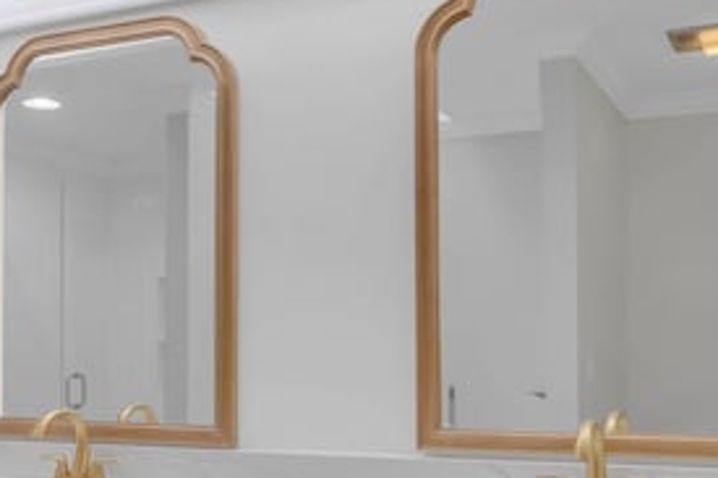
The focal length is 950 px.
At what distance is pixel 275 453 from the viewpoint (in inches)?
91.9

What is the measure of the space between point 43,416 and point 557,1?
1.75 metres

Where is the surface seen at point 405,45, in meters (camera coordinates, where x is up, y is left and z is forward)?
(0.46, -0.11, 2.36)

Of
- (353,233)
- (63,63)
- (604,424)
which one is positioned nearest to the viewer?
(604,424)

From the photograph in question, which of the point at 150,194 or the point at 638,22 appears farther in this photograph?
the point at 150,194

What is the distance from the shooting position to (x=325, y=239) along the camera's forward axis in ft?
7.85

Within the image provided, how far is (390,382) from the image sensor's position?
2276mm

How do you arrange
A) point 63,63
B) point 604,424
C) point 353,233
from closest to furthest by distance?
point 604,424 < point 353,233 < point 63,63

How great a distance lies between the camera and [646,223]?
203 centimetres

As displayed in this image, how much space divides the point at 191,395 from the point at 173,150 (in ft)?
2.17

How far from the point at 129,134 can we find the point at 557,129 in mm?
1185

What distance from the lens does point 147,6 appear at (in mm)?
2680

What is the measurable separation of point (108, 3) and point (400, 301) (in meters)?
1.20

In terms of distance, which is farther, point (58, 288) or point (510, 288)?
point (58, 288)

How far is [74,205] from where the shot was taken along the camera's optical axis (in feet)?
9.00

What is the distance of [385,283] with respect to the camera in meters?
2.31

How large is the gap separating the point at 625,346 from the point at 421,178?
2.03 feet

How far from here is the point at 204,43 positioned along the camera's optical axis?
102 inches

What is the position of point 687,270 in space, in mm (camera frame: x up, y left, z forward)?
(-69, -690, 1989)

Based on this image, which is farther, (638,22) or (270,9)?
(270,9)

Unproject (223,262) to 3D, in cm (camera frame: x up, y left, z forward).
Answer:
(-7, 35, 248)

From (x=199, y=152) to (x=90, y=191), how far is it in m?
0.38

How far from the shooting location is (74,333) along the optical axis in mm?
2686
